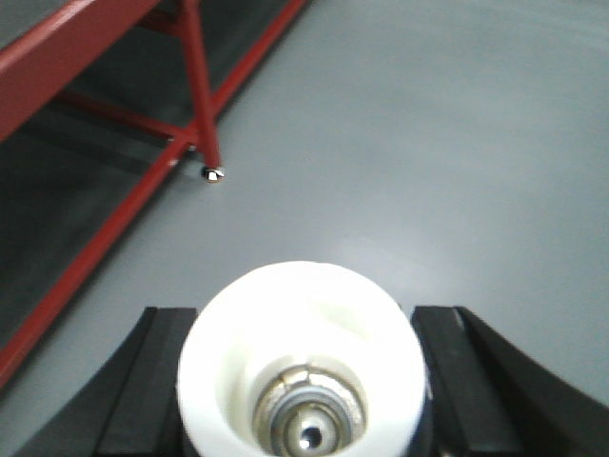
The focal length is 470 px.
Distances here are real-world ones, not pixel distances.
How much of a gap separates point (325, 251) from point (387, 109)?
2.161 ft

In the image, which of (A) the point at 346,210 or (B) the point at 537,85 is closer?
(A) the point at 346,210

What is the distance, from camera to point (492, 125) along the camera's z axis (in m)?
1.722

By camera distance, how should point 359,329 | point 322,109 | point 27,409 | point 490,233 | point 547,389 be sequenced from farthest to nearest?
point 322,109 > point 490,233 > point 27,409 > point 359,329 > point 547,389

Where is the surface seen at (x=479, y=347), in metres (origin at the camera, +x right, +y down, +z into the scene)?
(0.037, 0.029, 0.101)

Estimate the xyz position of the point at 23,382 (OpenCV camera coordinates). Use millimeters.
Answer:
(-683, 413, 1154)

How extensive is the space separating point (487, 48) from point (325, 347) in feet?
7.028

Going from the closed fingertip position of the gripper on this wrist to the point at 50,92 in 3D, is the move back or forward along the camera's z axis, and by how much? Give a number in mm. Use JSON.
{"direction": "forward", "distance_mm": 646}

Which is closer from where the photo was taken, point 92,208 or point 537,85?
point 92,208

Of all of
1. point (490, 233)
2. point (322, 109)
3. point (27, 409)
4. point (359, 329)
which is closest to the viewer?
point (359, 329)

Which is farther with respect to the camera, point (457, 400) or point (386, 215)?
point (386, 215)

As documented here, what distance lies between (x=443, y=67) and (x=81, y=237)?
1.480m

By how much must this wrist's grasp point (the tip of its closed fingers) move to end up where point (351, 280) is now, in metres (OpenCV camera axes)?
(0.012, -0.014, -0.006)

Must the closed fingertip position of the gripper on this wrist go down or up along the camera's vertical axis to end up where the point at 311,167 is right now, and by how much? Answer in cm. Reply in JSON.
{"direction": "up", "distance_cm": 18.5}

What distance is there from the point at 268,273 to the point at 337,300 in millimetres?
18

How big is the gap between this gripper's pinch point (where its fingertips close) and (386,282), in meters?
1.261

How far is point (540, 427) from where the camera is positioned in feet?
0.266

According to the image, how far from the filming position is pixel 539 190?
1.547m

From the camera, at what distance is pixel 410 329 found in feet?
0.346

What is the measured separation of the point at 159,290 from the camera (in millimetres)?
1314

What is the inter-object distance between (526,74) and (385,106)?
24.11 inches

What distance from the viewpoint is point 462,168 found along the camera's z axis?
1.598 meters

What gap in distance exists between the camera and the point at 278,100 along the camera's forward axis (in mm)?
1778

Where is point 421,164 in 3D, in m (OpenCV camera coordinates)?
(0.399, -0.166, 1.605)

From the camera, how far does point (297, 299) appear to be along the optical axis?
0.117m

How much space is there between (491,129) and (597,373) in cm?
87.1

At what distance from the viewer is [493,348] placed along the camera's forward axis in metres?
0.098
